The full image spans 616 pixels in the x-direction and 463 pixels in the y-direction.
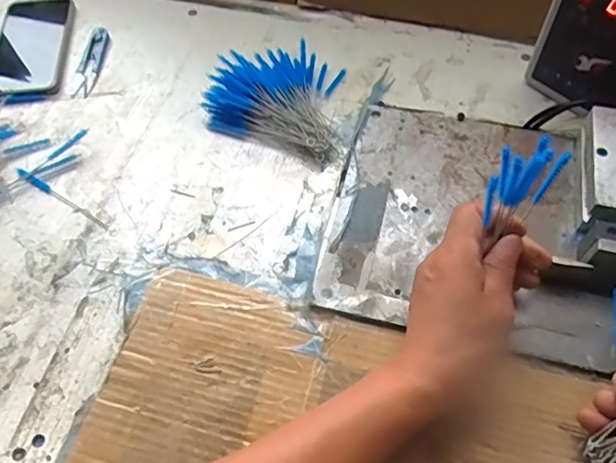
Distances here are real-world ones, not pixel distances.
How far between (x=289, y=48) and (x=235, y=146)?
6.50 inches

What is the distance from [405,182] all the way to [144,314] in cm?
25.1

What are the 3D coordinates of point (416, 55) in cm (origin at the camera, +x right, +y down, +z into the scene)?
(12.2, -19.8, 58.6)

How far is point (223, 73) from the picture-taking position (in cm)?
53.2

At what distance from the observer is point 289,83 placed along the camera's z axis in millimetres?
543

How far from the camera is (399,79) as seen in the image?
564 millimetres

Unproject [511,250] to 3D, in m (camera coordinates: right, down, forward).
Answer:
(0.143, 0.014, 0.366)

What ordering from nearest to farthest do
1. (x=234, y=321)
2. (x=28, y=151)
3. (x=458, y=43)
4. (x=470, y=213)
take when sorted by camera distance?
(x=470, y=213), (x=234, y=321), (x=28, y=151), (x=458, y=43)

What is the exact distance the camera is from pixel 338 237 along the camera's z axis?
0.442 meters

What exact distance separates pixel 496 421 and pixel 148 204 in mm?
340

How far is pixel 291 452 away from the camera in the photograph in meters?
0.306

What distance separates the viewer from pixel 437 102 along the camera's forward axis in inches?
21.48

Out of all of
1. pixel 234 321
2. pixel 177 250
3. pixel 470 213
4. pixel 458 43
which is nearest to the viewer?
pixel 470 213

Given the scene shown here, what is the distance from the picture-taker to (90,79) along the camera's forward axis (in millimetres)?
579

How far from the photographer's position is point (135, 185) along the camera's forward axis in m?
0.493

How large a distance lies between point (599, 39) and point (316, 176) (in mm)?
279

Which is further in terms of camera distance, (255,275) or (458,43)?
(458,43)

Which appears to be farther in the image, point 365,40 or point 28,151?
point 365,40

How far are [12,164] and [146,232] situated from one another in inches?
6.50

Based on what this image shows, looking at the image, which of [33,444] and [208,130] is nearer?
[33,444]

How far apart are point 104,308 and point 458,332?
28.0 cm

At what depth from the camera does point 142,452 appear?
36.3 cm

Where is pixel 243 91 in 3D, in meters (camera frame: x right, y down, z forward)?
(-0.064, -0.139, 0.518)
